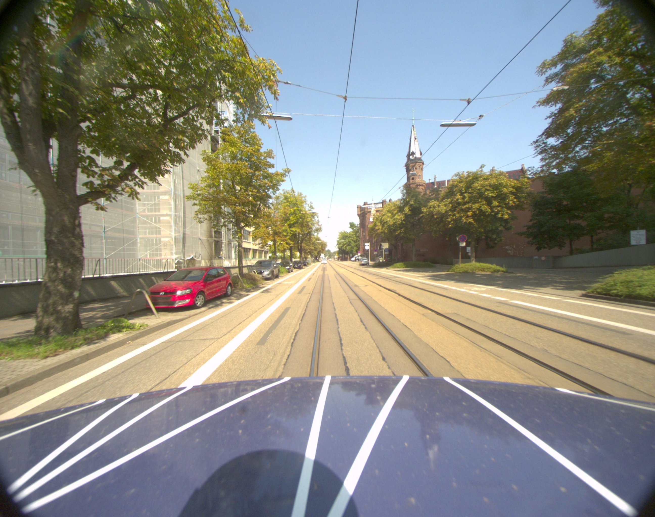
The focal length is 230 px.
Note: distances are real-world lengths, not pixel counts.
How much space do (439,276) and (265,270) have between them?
13.4m

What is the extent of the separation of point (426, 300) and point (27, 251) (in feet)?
68.5

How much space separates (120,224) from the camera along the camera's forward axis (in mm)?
18574

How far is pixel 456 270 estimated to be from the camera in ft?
62.8

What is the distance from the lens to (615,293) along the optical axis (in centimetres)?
685

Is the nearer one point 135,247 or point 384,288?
point 384,288

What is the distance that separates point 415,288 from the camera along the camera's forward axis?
37.5ft

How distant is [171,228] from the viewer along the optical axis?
21984mm

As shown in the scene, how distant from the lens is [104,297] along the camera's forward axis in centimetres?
933

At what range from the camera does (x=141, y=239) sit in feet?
67.1

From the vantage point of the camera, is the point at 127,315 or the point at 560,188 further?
the point at 560,188

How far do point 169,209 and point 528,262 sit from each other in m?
46.7

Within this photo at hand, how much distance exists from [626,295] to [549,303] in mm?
1661

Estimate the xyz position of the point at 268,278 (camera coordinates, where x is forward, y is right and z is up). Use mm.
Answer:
(17702, -4621, -1342)

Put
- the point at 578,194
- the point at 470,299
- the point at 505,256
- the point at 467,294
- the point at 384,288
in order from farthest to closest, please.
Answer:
the point at 505,256 → the point at 578,194 → the point at 384,288 → the point at 467,294 → the point at 470,299

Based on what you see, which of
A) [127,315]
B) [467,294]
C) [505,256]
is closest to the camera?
[127,315]

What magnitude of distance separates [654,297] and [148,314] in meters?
13.6

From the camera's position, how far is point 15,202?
1359 centimetres

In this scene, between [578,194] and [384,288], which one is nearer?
[384,288]

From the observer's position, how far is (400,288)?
38.8 ft

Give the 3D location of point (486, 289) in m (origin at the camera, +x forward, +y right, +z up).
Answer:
(10.41, 7.12, -1.31)

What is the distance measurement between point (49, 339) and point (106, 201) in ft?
9.81

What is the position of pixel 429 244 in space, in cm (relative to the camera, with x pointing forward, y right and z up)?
(4057, 1784, 289)
